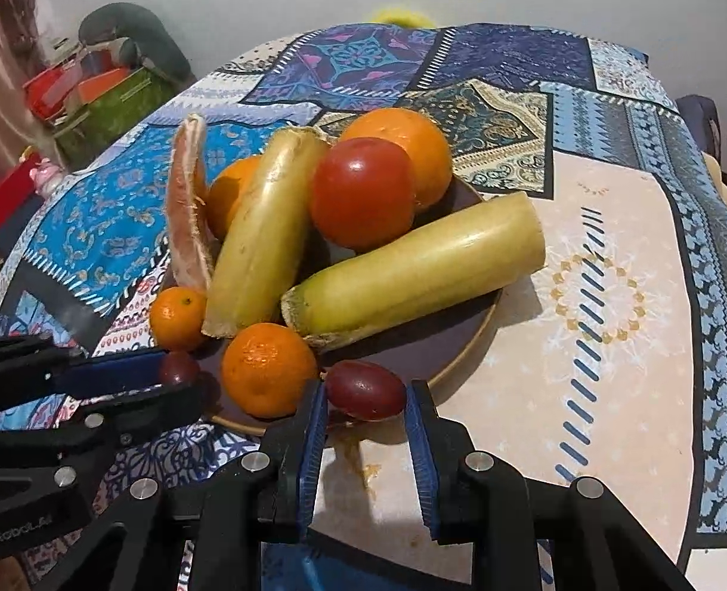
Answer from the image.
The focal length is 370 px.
[INFO] nearer the camera, the spot at pixel column 106, row 292 or the spot at pixel column 356, row 229: spot at pixel column 356, row 229
[INFO] viewer distance to the spot at pixel column 527, row 411 (m): 0.138
[INFO] lens-to-spot at pixel column 86, row 424 distance (m): 0.090
[INFO] the spot at pixel column 368, row 496 z distance from camera (m): 0.125
[INFO] the spot at pixel column 86, row 424 to the spot at pixel column 106, row 292 dist (m): 0.185
